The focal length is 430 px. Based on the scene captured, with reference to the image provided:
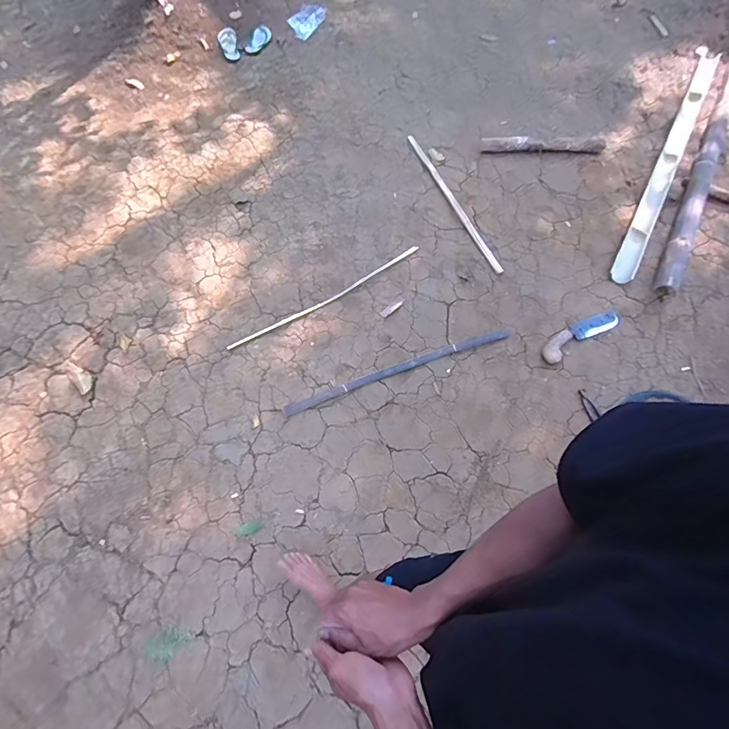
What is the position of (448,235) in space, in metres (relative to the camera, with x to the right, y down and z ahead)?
(0.370, -0.567, 1.905)

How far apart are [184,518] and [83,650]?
16.04 inches

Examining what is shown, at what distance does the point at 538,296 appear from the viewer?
1.743 meters

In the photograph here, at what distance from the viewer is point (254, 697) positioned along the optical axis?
3.813ft

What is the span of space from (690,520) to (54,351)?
1951 millimetres

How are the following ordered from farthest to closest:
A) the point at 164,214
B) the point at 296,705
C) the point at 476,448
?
the point at 164,214, the point at 476,448, the point at 296,705

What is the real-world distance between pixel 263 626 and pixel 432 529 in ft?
1.858

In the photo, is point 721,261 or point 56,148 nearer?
point 721,261

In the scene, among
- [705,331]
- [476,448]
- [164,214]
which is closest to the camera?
[476,448]

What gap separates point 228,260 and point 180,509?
995 mm

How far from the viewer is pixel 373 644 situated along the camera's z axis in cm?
47.0

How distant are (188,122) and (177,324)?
1181mm

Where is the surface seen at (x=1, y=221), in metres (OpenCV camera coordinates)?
(-1.609, -0.635, 1.918)

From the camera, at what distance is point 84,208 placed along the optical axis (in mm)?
1936

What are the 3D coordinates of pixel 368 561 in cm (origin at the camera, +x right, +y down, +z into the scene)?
(1.2, 60.2, 132.3)

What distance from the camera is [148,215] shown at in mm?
1928

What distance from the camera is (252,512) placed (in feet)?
4.533

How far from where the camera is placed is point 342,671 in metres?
0.453

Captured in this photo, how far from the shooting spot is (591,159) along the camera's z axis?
82.38 inches

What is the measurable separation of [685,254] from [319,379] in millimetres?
1604

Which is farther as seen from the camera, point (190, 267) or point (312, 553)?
point (190, 267)

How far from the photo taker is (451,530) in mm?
1359

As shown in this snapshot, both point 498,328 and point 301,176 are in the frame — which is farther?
point 301,176
